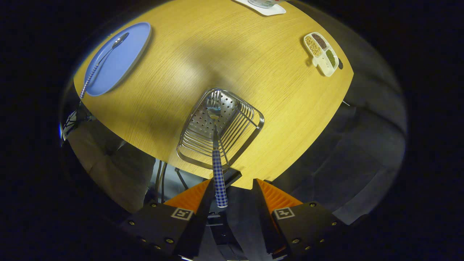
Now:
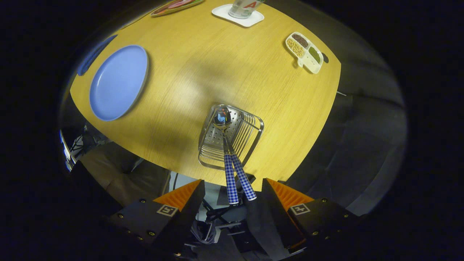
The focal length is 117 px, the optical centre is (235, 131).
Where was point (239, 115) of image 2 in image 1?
[235, 104]
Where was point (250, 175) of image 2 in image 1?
[236, 172]
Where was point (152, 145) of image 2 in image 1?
[135, 126]
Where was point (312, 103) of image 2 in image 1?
[316, 106]
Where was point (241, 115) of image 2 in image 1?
[239, 104]
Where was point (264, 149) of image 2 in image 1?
[254, 146]
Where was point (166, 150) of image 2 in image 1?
[148, 133]
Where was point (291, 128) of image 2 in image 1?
[289, 128]
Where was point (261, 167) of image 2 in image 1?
[249, 164]
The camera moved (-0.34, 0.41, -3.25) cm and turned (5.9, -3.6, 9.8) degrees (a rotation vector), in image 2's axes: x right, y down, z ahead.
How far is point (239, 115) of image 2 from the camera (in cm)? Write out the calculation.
Match in image 1: (235, 104)
Lens distortion: too large to triangulate
Depth by eye ~ 24.7 cm
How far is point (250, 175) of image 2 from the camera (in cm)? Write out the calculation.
Match in image 1: (236, 172)
Lens distortion: too large to triangulate
Depth by eye ~ 32.1 cm
